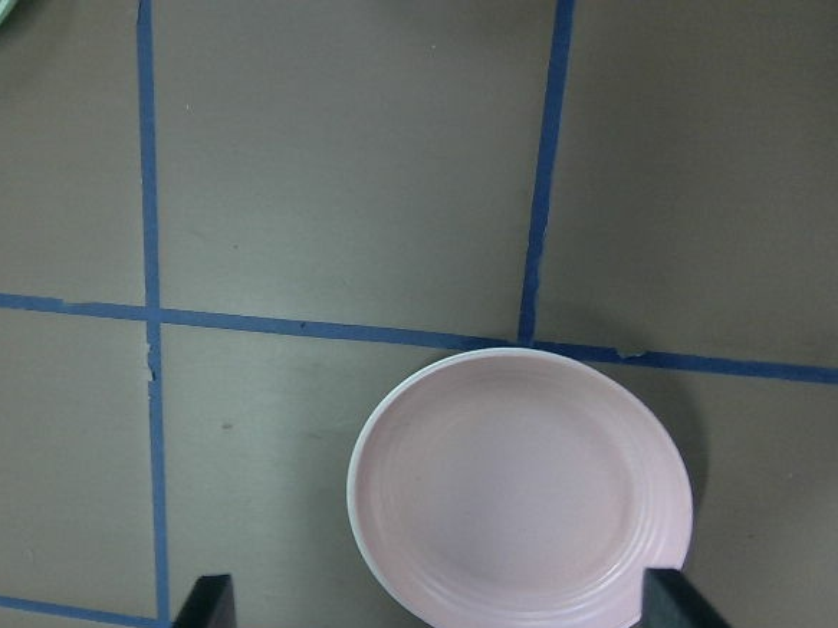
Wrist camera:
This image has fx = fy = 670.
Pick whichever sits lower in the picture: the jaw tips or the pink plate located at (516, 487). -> the jaw tips
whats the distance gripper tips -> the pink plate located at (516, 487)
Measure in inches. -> approx. 11.2 inches
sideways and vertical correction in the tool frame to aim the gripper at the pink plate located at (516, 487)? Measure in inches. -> right 2.9 inches, down 2.5 inches
